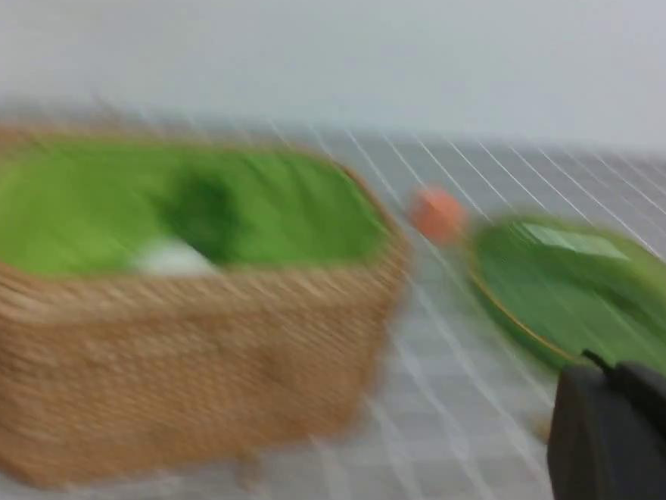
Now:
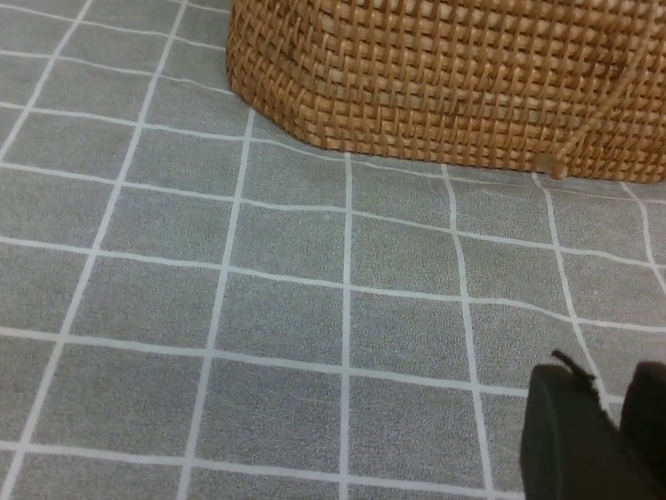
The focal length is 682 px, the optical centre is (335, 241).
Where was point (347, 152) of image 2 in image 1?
[79, 485]
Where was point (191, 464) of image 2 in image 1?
out of view
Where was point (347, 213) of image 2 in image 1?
out of view
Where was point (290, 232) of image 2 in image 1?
out of view
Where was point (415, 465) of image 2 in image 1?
out of view
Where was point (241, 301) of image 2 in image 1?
out of view
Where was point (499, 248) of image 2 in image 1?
out of view
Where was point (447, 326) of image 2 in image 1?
out of view
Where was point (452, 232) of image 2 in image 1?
out of view
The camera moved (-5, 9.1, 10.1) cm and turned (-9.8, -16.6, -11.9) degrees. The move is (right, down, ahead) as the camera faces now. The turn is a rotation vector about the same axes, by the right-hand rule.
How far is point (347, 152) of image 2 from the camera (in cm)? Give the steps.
Match in image 1: (79, 485)
Lens distortion: small
With the camera's turn undone = (79, 485) rotated by (9.8, 16.6, 11.9) degrees = (264, 316)
Shift in y = 316 - 152 = 164 px
Pixels from centre = 316 - 241 = 75 px
Depth = (focal length * move down - pixels from centre * move ahead) / shift = (682 * 9.1 - 75 * 10.1) / 164 = (6206.2 - 757.5) / 164 = 5448.7 / 164 = 33.2 cm
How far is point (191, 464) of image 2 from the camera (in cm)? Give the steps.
Match in image 1: out of view, so can't triangulate
Estimated depth ≈ 21.3 cm
